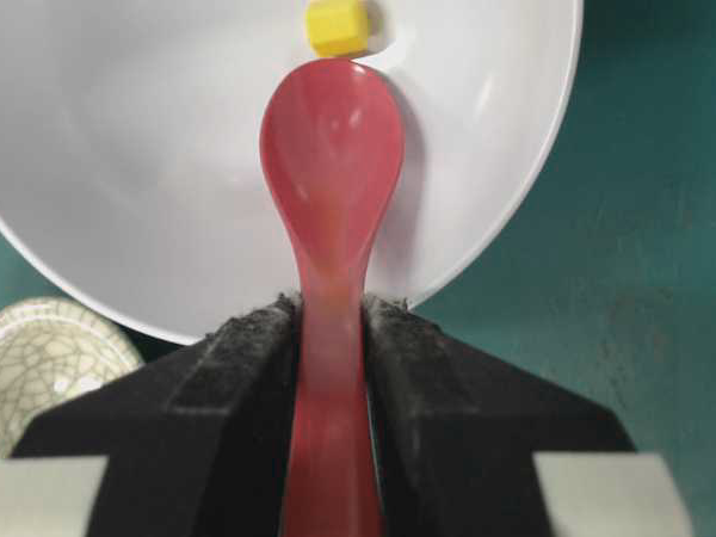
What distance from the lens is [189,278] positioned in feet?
0.680

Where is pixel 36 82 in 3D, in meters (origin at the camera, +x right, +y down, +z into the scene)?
(-0.086, -0.050, 0.207)

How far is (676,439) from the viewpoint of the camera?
0.823ft

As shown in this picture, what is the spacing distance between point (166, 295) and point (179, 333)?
0.045ft

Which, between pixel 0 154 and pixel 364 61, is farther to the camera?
pixel 364 61

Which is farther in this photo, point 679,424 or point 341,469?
point 679,424

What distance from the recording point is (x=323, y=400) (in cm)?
15.6

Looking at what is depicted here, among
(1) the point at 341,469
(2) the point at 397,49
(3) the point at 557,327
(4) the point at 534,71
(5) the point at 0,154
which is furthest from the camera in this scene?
(3) the point at 557,327

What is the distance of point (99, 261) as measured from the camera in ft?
0.659

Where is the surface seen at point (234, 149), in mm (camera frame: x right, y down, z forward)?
(-36, -35, 229)

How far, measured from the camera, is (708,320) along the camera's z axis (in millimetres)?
239

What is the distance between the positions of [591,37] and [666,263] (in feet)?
0.233

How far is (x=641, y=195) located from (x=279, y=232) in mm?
108

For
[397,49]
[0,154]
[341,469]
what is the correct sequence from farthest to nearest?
[397,49] → [0,154] → [341,469]

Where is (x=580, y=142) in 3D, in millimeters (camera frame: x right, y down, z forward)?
(66, -37, 231)

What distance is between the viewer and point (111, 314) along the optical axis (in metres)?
0.192

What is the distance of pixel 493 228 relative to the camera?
175mm

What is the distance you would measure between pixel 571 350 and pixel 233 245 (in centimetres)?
11.3

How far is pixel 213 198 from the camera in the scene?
0.225 m

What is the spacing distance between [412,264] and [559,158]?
6.8cm

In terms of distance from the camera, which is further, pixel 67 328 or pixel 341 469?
pixel 67 328

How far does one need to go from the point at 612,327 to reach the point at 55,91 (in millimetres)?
179

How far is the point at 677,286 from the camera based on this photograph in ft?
0.782
